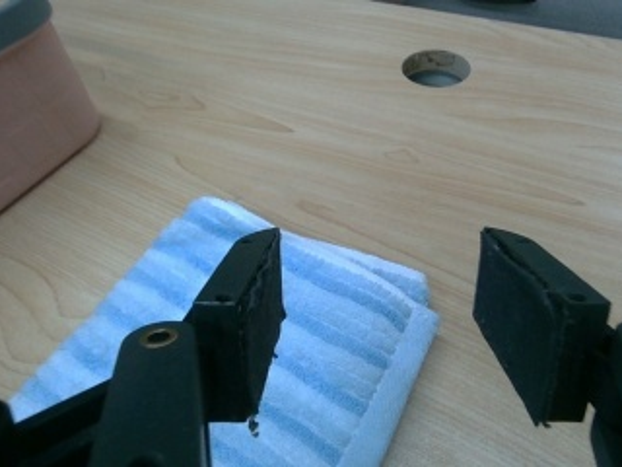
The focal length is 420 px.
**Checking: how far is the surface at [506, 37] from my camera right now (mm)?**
Approx. 315 millimeters.

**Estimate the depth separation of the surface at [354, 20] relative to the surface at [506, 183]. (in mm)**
Approx. 132 millimeters.

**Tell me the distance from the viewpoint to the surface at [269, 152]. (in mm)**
Approx. 263 millimeters.

